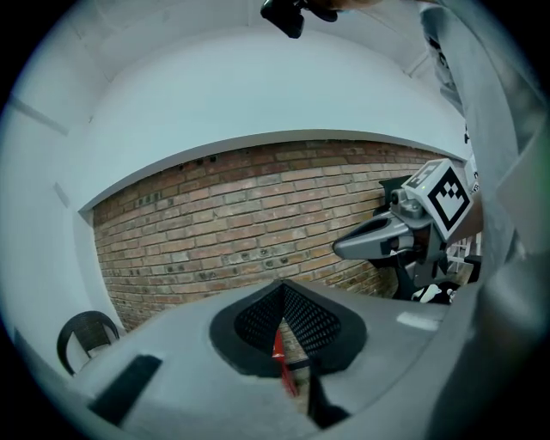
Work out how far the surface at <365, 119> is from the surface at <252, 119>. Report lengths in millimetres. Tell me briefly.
The surface at <365, 119> and the surface at <252, 119> are 638 mm apart.

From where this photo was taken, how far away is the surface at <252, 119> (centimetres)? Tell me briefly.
The depth of the surface at <252, 119> is 49.2 cm.

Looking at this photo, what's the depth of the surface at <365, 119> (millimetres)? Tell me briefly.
The surface at <365, 119> has a depth from the camera of 554 mm.

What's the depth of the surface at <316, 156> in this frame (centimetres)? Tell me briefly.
From the viewpoint of this photo, the surface at <316, 156> is 66.7 cm away.

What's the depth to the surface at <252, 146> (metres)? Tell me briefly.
Looking through the camera, the surface at <252, 146> is about 0.636 m away.

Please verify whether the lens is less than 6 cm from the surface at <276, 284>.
No.

